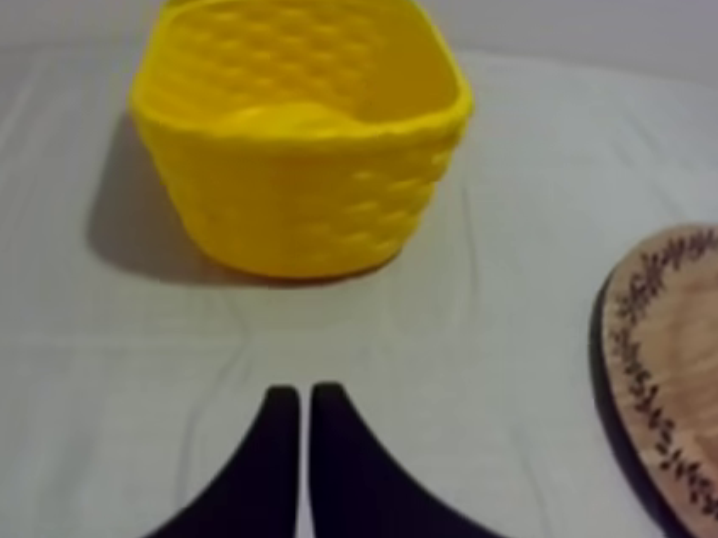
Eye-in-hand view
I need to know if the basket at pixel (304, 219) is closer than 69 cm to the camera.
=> yes
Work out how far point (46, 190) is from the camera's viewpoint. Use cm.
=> about 44.5 cm
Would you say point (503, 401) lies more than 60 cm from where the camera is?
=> no
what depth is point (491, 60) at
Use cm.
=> about 69.0 cm
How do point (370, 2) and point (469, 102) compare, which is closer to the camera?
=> point (469, 102)
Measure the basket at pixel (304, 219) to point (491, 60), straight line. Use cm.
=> about 43.2 cm
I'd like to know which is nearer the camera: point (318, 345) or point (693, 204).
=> point (318, 345)
